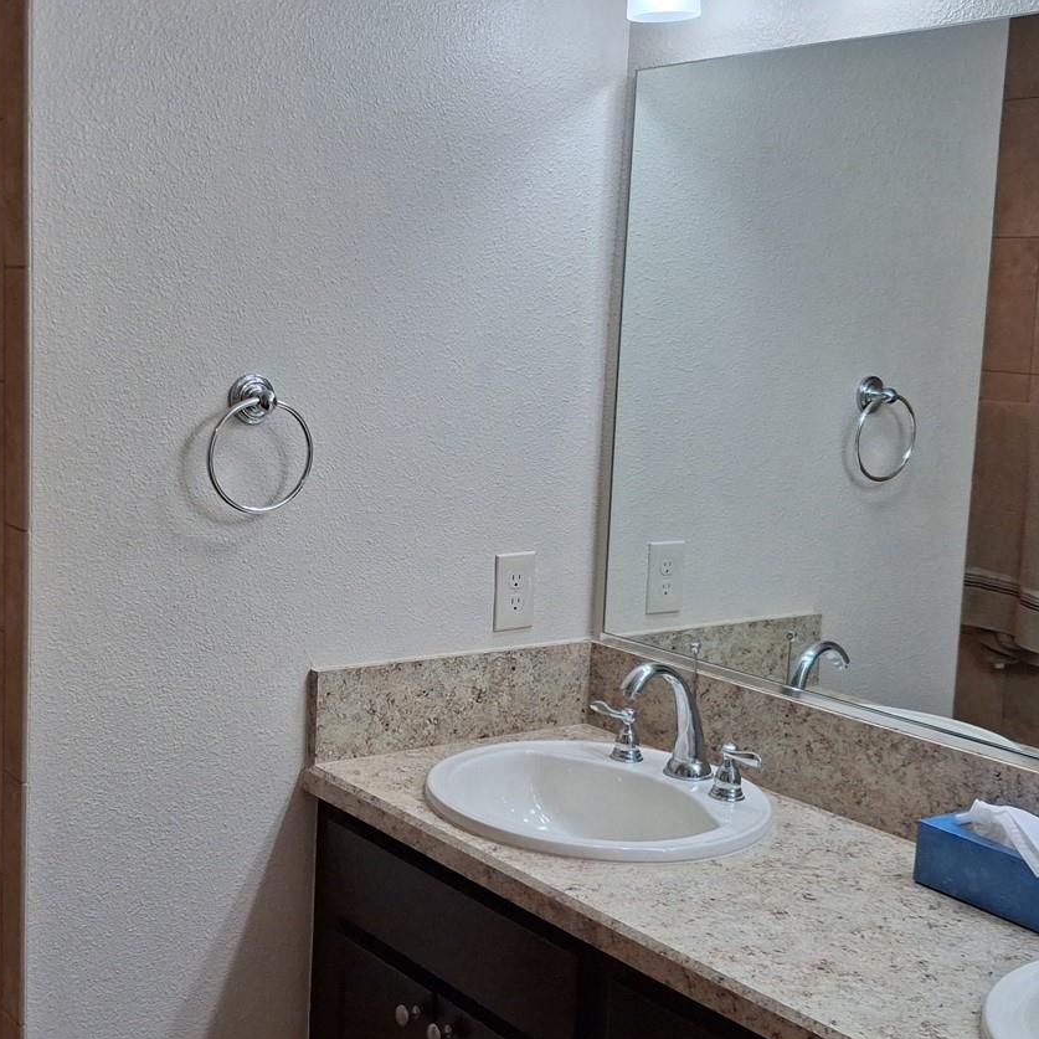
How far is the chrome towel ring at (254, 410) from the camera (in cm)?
212.3
